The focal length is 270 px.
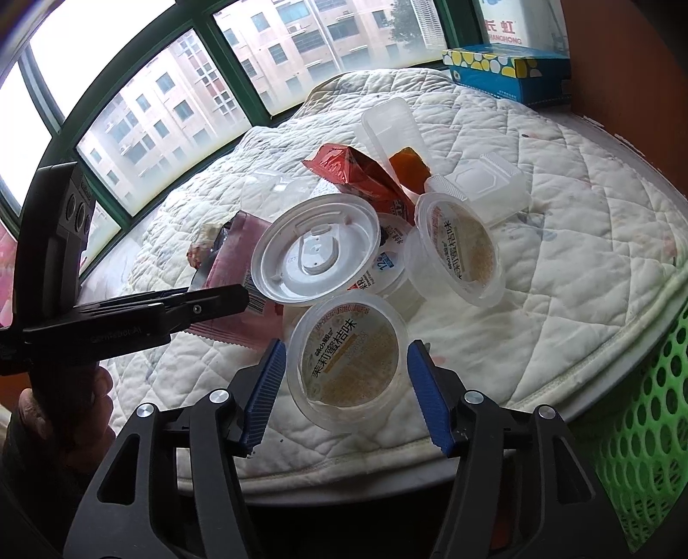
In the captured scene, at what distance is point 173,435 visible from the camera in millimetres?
58

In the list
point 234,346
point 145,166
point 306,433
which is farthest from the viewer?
point 145,166

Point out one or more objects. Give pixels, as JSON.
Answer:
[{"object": "green mesh basket", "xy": [644, 409]}, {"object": "clear jelly cup", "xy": [347, 357]}]

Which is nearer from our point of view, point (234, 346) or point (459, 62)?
point (234, 346)

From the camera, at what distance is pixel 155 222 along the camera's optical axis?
0.523m

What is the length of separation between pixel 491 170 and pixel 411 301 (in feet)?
0.401

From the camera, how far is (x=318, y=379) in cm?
12.8

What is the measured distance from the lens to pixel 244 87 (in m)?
0.517

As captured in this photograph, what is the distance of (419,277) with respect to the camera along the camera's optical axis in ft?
0.535

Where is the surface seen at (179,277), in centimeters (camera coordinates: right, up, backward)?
(-22.8, 0.0, -31.0)

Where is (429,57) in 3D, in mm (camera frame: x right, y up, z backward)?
(242, 640, -543)

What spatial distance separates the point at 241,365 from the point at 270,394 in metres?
0.107

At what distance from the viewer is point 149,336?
9.1 cm

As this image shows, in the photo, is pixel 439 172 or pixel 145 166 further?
pixel 145 166

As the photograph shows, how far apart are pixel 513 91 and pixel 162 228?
27.71 inches

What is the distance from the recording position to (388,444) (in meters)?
0.117

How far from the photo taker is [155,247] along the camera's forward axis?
0.421 metres

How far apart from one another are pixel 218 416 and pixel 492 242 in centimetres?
16.6
